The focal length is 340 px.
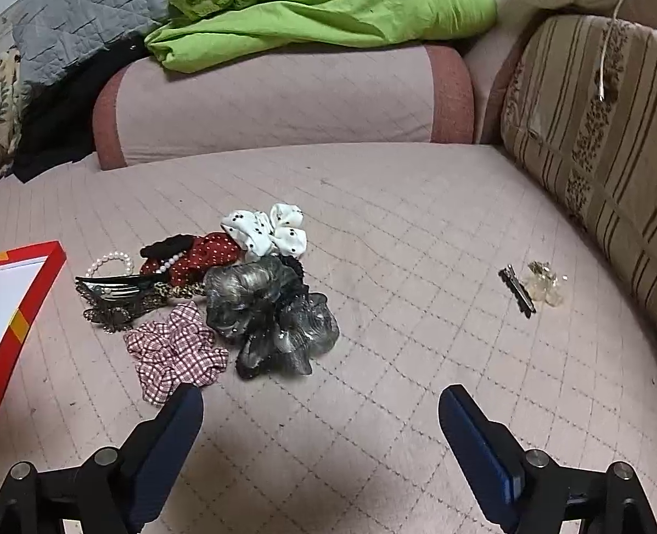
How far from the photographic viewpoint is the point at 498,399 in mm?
213

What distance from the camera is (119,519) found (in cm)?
4.3

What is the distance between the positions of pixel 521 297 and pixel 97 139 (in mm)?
792

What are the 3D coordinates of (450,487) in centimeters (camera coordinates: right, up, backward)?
(7.9, -13.7, -17.0)

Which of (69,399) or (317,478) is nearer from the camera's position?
(317,478)

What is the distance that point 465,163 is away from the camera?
518mm

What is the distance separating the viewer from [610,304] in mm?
275

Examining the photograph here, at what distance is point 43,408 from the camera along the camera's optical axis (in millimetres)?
197

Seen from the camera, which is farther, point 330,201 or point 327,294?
point 330,201

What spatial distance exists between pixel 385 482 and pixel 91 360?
26.7cm

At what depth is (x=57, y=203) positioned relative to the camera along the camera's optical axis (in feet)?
1.546

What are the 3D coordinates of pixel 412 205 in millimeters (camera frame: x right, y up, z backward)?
(105, 78, -409)

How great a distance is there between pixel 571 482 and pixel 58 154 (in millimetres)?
933

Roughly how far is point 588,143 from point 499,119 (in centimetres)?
26.7

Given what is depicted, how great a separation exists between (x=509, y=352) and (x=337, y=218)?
9.36 inches

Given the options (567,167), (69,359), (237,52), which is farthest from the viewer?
(237,52)

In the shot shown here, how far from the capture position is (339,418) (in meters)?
0.215

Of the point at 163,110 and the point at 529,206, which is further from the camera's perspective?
the point at 163,110

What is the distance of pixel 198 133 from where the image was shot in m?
0.568

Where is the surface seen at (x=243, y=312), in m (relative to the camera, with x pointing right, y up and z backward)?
(-0.060, -0.032, -0.233)

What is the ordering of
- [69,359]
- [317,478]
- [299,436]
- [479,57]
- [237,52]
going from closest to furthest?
1. [317,478]
2. [299,436]
3. [69,359]
4. [237,52]
5. [479,57]

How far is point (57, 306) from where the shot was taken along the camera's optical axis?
28.8 centimetres

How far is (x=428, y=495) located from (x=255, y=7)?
73.2 cm
